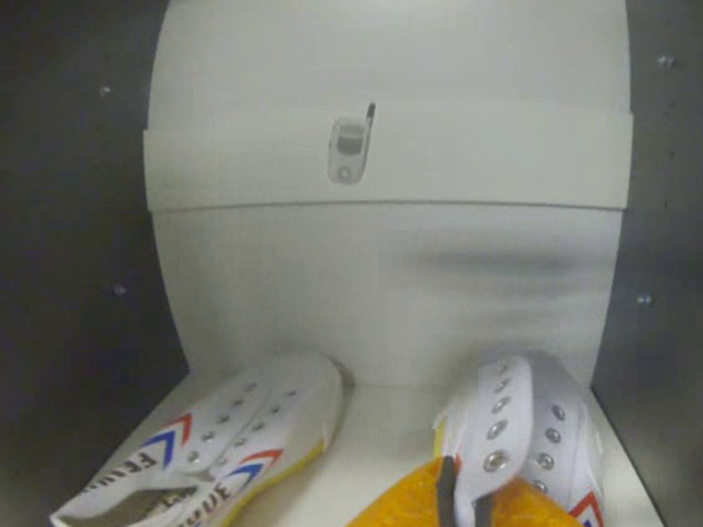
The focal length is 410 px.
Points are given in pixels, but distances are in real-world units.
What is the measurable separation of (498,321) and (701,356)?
0.15 metres

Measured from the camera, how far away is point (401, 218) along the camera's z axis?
253 mm

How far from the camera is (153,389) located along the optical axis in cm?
29.1

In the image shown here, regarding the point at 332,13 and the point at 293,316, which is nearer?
the point at 332,13

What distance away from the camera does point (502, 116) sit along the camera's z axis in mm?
220

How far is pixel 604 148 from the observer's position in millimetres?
207

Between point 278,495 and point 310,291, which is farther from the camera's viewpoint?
point 310,291

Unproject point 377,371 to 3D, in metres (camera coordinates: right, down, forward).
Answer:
(0.017, 0.091, 0.294)

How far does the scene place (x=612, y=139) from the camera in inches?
8.02

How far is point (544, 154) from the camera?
21.9 centimetres

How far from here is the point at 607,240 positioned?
223 millimetres

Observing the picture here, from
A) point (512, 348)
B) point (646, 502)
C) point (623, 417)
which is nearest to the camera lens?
point (646, 502)

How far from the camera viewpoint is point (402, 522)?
0.09m

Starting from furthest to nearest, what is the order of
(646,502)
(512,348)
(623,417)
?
1. (512,348)
2. (623,417)
3. (646,502)

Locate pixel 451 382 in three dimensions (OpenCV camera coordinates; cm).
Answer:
(7.1, 10.1, 28.3)

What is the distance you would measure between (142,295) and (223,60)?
0.20 m

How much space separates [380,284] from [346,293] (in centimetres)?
2.5

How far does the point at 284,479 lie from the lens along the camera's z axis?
208mm

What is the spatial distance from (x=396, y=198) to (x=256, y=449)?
0.18 m

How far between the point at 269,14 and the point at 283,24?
0.02 meters

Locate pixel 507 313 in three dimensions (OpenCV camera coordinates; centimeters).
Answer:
(10.3, 3.8, 25.5)

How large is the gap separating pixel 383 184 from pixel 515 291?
0.382 feet

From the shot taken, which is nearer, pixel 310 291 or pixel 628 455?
pixel 628 455
